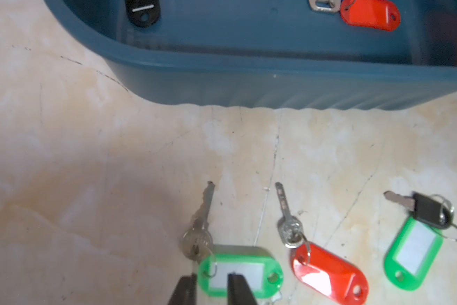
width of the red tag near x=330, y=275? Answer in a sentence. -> To fit around the red tag near x=330, y=275, the fingers should spread 22 millimetres.
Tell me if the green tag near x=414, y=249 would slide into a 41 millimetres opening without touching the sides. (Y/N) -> Y.
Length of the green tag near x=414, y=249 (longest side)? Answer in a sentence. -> The overall length of the green tag near x=414, y=249 works out to 42 millimetres.
